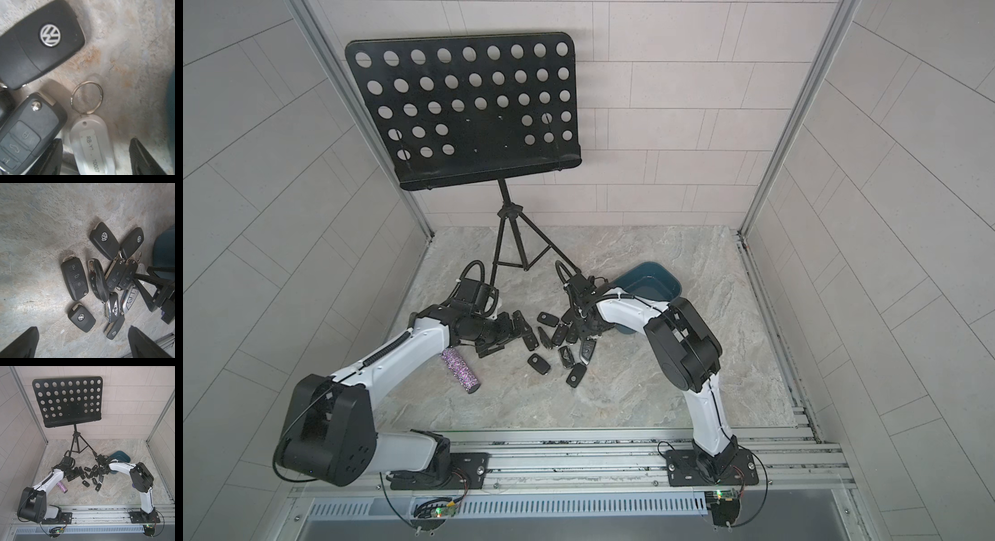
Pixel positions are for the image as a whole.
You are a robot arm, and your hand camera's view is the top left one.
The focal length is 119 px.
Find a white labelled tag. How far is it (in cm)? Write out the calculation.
Pixel: (92, 139)
Edge pixels: (72, 150), (110, 142)
Size in pixels = √((110 − 72)² + (150 − 142)²) = 39 px
Real size ≈ 3.2 cm
Depth = focal length × real size / size in pixels = 119 × 3.2 / 39 = 9.8 cm
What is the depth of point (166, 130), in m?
0.103
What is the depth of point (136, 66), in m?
0.095
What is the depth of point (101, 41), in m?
0.093
